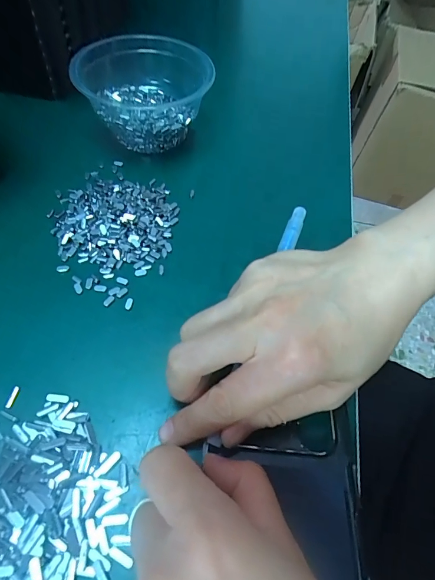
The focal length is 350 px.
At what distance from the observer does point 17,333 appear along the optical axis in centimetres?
21.5

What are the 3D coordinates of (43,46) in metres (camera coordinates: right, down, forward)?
(-0.152, -0.212, 0.305)

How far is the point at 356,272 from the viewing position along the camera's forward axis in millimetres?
181

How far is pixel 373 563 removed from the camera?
0.281m

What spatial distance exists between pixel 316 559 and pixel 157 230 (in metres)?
0.212

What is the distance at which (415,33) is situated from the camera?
51.71 inches

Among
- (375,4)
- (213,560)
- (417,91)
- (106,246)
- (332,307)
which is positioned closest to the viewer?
(213,560)

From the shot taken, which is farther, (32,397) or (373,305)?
(32,397)

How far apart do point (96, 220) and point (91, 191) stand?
37 mm

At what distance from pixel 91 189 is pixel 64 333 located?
123 mm

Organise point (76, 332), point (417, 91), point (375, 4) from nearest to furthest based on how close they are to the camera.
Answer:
point (76, 332)
point (417, 91)
point (375, 4)

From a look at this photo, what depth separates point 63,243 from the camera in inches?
9.83

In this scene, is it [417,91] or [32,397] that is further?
[417,91]

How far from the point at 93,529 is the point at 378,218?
4.750 feet

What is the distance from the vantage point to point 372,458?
1.096 feet

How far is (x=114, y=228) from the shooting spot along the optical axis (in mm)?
251

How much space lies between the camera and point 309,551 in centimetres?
15.3

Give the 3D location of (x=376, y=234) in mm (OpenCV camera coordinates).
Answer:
(89, -31, 195)

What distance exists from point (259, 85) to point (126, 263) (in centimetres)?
55.1

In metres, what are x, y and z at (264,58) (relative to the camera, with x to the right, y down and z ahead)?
(0.082, -0.401, 0.606)

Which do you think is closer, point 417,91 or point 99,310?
point 99,310

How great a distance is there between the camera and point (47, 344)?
0.212 m

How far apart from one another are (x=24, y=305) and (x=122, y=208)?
94 mm
